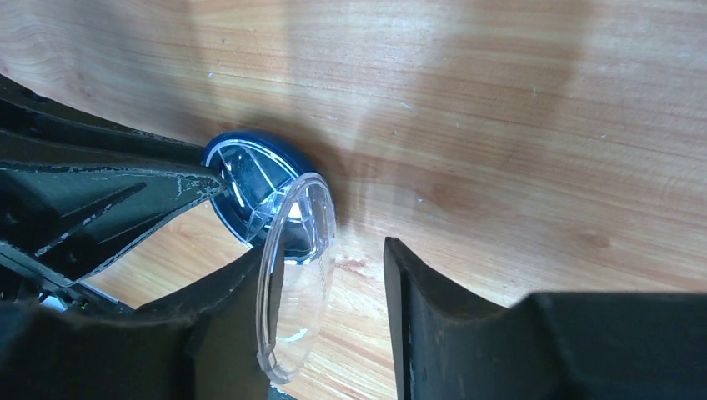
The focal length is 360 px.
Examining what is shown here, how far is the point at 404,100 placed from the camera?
12.9 cm

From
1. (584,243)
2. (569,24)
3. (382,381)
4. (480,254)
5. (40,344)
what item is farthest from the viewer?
(382,381)

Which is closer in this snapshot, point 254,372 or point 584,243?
point 254,372

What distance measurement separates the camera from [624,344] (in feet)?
0.103

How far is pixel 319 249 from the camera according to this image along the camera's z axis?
16.9 centimetres

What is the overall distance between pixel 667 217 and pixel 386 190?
9.5 centimetres

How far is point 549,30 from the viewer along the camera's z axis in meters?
0.099

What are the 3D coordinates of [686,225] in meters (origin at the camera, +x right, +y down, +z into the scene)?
(0.104, 0.008, 0.109)

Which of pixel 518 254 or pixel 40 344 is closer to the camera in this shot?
pixel 40 344

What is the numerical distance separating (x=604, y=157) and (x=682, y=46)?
0.033 meters

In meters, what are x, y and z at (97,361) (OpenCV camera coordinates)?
(-0.032, 0.021, 0.045)

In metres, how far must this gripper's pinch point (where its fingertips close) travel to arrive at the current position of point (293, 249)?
0.024

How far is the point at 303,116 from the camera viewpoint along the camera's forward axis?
15.3 cm

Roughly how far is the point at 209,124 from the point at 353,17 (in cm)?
9.8

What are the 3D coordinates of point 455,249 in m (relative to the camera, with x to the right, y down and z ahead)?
(0.046, 0.022, 0.155)

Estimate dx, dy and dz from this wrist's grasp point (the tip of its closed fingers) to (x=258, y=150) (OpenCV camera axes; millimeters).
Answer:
(-35, -39, 9)

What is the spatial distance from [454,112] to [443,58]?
0.72 inches

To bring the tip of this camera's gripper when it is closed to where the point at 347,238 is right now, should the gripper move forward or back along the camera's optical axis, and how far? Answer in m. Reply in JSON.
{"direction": "forward", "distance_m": 0.033}

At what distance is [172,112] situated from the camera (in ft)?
0.629

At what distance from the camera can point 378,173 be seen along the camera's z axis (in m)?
0.152

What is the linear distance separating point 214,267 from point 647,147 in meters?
0.256

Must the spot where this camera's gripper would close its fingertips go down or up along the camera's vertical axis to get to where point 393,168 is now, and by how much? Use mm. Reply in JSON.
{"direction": "up", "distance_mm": 30}

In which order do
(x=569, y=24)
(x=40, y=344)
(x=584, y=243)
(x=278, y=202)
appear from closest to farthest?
(x=40, y=344) < (x=569, y=24) < (x=584, y=243) < (x=278, y=202)

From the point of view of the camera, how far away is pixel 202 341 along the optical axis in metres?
0.067

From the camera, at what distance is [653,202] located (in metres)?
0.110

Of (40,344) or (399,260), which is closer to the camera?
(40,344)

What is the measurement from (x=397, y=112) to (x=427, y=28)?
3.0 centimetres
